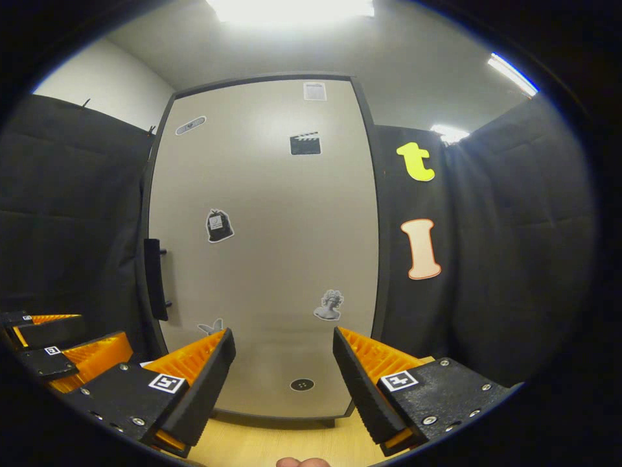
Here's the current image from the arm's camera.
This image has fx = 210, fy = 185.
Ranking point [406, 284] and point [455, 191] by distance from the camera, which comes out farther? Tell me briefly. It's point [406, 284].
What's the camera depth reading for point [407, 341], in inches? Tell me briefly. Maybe 35.1 inches.
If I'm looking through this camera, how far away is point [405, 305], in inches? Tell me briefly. Close to 37.7 inches.
